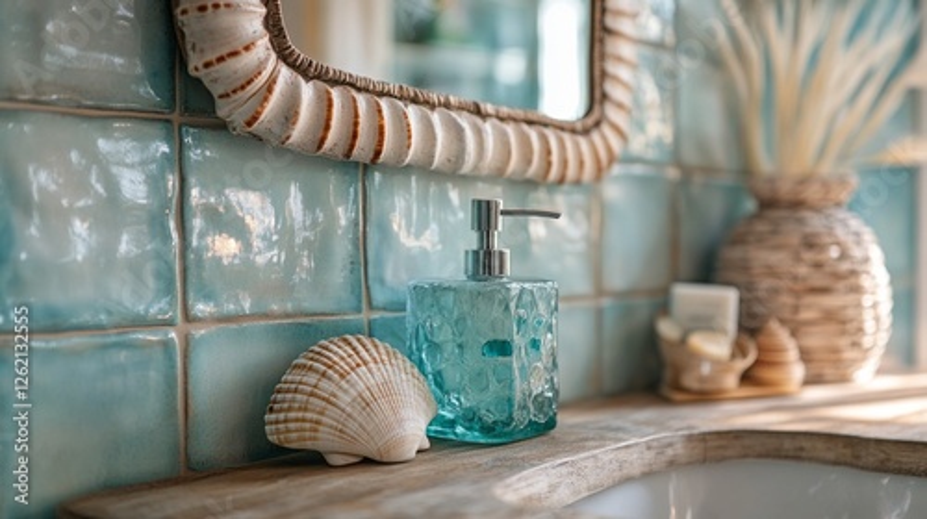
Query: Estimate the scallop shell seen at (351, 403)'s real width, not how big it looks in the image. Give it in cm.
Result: 10.9 cm
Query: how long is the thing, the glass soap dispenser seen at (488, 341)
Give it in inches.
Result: 6.7 in
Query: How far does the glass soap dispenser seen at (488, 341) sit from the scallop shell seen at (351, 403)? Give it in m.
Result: 0.122 m
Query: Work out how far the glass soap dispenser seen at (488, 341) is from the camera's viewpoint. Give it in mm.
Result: 1039 mm
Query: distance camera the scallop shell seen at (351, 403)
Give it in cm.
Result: 96.6 cm
